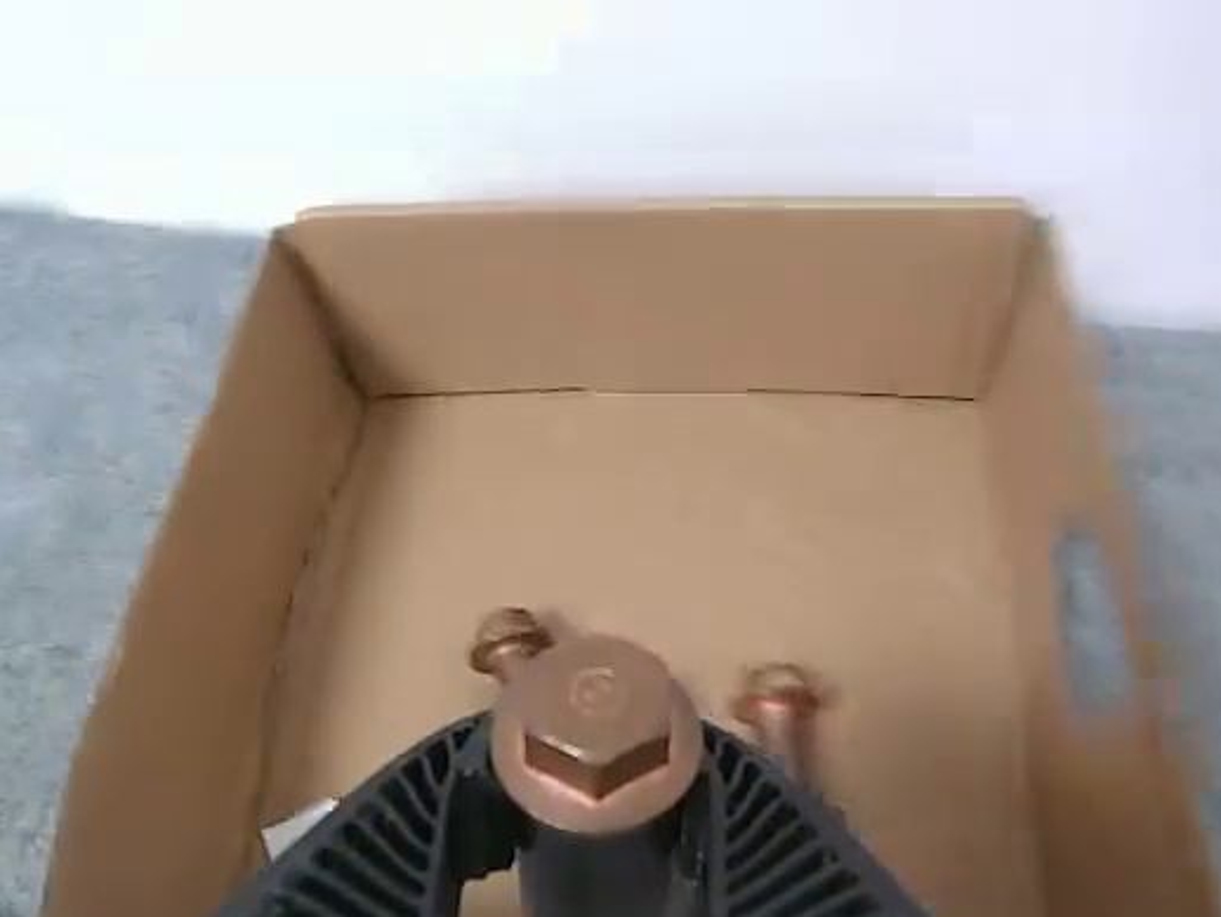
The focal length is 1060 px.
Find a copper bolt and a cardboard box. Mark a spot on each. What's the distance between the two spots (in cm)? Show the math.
Copper bolt: at (779, 701), depth ≈ 25.0 cm
Cardboard box: at (731, 437), depth ≈ 31.5 cm
Gap in the image plane ≈ 7.1 cm
Depth gap = 31.5 - 25.0 = 6.5 cm
Distance = sqrt(gap in the image plane^2 + depth gap^2) = sqrt(7.1^2 + 6.5^2) = 9.6 cm
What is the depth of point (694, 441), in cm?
31.5
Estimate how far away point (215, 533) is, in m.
0.24
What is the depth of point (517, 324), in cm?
30.0
